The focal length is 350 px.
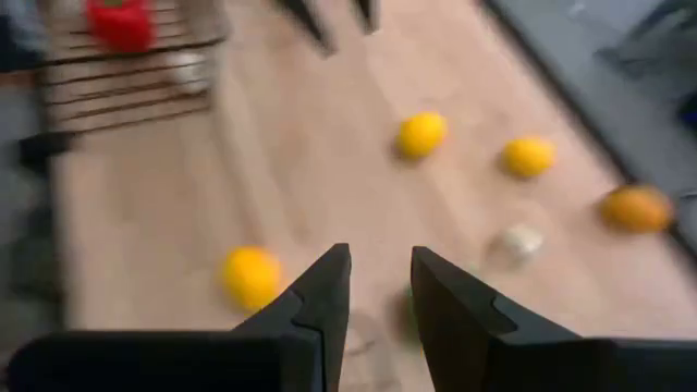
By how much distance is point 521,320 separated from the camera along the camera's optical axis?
0.207ft

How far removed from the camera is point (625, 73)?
2.241 m

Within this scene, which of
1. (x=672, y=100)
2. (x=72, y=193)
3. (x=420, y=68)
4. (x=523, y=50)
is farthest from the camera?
(x=672, y=100)

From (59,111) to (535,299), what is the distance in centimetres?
61.6

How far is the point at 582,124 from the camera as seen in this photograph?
1.920ft

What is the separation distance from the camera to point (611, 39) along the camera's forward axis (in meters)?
2.405

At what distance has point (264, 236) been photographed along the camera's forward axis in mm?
398

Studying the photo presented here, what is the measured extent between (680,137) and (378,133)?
244.0 centimetres

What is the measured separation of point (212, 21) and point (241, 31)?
1.78 inches

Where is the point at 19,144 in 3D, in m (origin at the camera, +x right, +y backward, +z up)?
(-0.369, -0.389, 0.059)

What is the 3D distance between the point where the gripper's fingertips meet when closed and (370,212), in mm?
327

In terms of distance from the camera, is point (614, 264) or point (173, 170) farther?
point (614, 264)

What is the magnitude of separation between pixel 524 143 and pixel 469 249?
0.171m

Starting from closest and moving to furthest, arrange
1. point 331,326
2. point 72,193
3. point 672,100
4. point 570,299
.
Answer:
1. point 331,326
2. point 72,193
3. point 570,299
4. point 672,100

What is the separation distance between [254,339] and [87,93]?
53.5cm

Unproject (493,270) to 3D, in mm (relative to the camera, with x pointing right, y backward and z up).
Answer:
(176, -433, -90)

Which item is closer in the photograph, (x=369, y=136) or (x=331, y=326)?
(x=331, y=326)

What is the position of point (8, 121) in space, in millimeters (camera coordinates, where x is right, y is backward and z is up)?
(-393, -401, 87)

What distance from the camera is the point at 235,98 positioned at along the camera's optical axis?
1.568ft

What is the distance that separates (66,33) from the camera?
473 mm

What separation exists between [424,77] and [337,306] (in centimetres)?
55.0

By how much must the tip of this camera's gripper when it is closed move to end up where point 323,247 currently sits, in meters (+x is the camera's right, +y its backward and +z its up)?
(-0.041, -0.296, -0.039)

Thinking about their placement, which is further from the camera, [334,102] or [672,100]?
[672,100]

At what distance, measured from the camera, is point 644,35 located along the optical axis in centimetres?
249.8

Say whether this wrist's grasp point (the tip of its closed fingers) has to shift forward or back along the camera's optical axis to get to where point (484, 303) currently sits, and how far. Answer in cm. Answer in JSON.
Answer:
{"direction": "back", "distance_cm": 4.0}

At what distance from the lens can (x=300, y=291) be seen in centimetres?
7.3

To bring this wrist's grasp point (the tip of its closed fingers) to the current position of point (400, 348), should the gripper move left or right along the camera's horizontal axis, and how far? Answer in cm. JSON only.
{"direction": "right", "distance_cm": 4.2}
